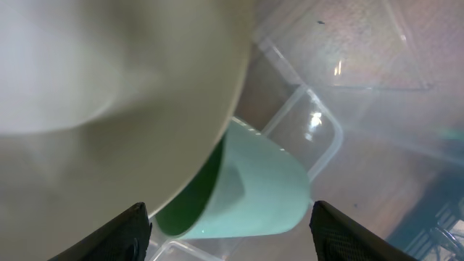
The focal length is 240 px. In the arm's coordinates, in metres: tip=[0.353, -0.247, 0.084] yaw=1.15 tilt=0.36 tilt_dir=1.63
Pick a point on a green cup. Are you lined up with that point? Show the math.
Green cup: at (243, 199)
Spot straight below the gripper: (220, 195)
Gap right in the image ≈ 0.013 m
Gap up in the image ≈ -0.007 m
Image right, in the arm's axes = (cos(yaw), sin(yaw)) = (cos(1.15), sin(1.15)) = (0.408, 0.913)
Image up, in the arm's axes = (-sin(yaw), cos(yaw)) = (-0.913, 0.408)
Move = gap right * image right + gap up * image up = 0.013 * (0.408, 0.913) + (-0.007) * (-0.913, 0.408) = (0.012, 0.009) m
Target = tip + move = (0.353, -0.247) + (0.012, 0.009) = (0.365, -0.238) m
Distance to move = sqrt(0.012^2 + 0.009^2) = 0.015 m
Lined up (within 0.02 m)? 0.015 < 0.02, so yes
